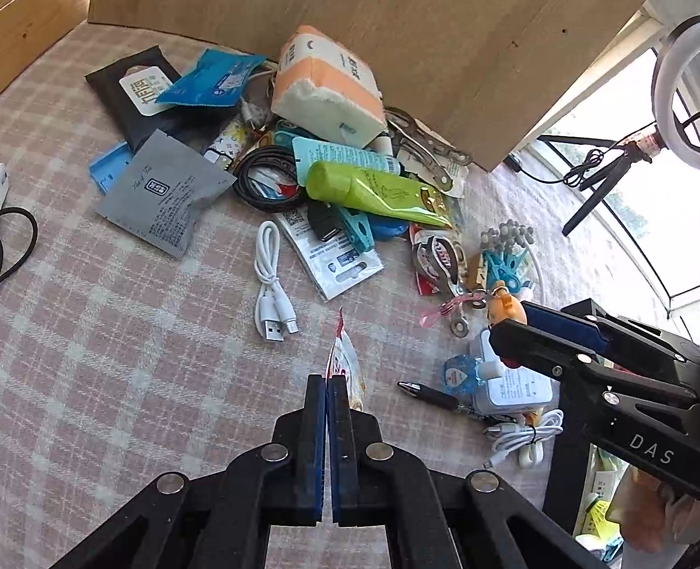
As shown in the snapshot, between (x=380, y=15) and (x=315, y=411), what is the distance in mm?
329

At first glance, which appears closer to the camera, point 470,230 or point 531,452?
point 531,452

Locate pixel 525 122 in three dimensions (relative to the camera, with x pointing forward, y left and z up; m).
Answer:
(0.310, -0.200, 0.183)

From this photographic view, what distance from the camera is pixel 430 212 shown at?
0.27 m

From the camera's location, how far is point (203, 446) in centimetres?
16.3

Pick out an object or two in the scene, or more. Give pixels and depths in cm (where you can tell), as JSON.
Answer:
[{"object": "red-and-white Coffee-mate sachet", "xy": [344, 368]}, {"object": "pink checked tablecloth", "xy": [88, 335], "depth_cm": 15.2}]

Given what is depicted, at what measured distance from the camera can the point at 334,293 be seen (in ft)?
0.74

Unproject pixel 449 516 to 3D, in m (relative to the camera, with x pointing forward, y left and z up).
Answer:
(0.062, -0.024, -0.053)

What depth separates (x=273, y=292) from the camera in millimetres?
204

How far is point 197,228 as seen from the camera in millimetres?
204

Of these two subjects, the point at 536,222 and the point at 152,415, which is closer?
the point at 152,415

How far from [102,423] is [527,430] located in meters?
0.31

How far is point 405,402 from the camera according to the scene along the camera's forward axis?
0.23m

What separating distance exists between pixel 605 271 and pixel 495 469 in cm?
44.2

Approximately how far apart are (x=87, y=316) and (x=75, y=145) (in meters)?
0.14

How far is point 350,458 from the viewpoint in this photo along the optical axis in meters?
0.07

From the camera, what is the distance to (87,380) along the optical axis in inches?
5.69

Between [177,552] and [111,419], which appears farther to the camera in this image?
[111,419]
